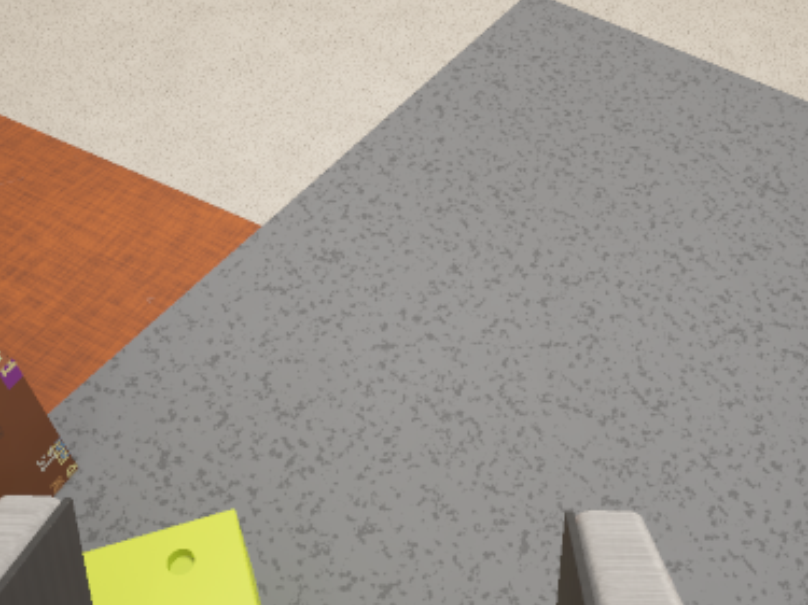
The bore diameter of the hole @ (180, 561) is 0.7 cm.
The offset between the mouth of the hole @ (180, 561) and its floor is 0.5 cm.
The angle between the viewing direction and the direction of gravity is 39°.
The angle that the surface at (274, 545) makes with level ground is 0°.
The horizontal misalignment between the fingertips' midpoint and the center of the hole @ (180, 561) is 5.4 cm.
